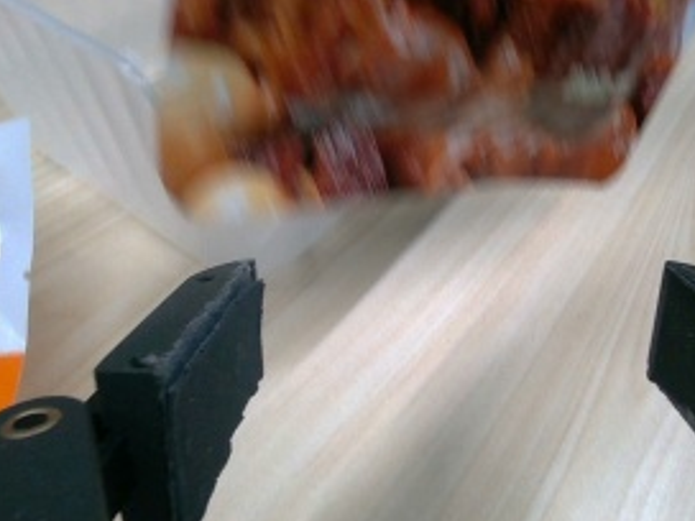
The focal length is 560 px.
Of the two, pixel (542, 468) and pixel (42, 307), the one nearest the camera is pixel (542, 468).
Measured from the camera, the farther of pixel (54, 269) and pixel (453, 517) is pixel (54, 269).
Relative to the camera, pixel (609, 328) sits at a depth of 203mm.
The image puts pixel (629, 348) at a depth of 197mm.
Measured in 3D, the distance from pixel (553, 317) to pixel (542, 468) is 59mm.
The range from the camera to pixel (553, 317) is 205mm.
